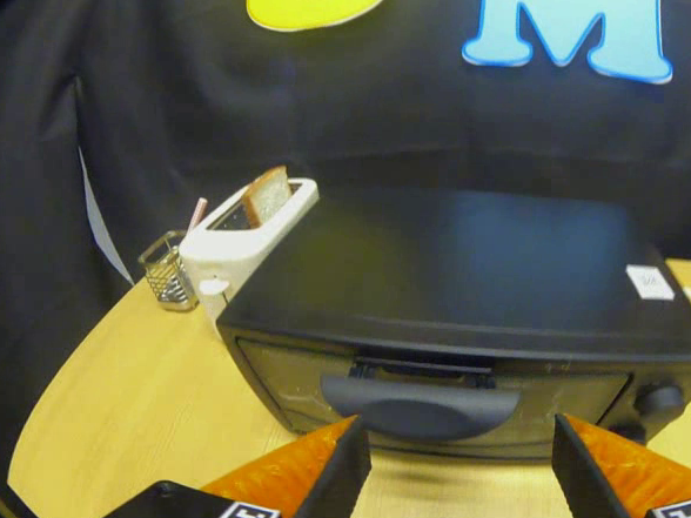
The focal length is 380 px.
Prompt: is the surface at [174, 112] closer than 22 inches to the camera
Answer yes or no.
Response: no

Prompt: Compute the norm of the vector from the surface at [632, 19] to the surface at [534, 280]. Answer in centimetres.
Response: about 59.8 centimetres

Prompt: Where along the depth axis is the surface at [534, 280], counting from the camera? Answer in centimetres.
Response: about 21.3 centimetres

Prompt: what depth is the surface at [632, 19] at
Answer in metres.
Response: about 0.360 metres

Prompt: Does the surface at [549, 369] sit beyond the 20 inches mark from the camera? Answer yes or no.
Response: no

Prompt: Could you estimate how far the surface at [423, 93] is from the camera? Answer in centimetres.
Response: about 56.1 centimetres

